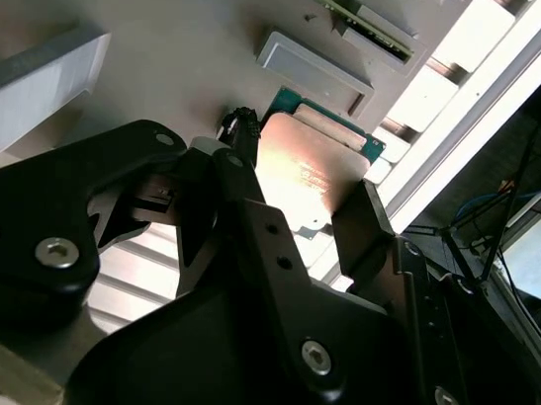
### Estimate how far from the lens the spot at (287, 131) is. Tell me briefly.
Looks like 13.9 cm.

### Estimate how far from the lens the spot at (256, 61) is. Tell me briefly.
Looks like 18.3 cm.

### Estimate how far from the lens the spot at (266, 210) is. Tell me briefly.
Looks like 9.5 cm.

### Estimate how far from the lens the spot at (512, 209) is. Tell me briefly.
Looks like 102.3 cm.

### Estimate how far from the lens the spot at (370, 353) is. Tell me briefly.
Looks like 8.0 cm.

